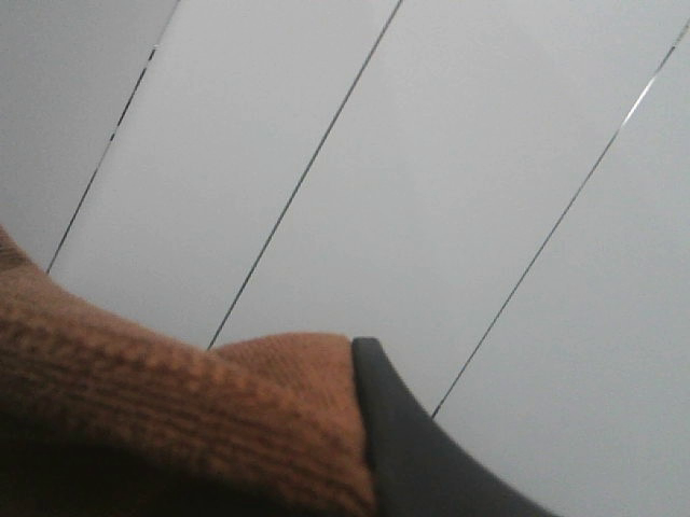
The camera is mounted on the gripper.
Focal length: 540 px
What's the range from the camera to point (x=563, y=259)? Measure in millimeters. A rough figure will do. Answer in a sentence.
Its depth is about 739 mm.
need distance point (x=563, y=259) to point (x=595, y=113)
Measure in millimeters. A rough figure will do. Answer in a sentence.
It comes to 200 mm.
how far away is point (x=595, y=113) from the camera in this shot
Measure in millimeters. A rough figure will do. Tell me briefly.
Somewhere near 730 mm.
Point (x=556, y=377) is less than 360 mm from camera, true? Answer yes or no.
no
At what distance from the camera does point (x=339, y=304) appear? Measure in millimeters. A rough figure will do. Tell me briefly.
Depth: 836 mm.
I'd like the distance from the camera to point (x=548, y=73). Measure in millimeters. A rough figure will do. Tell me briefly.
Depth: 744 mm.
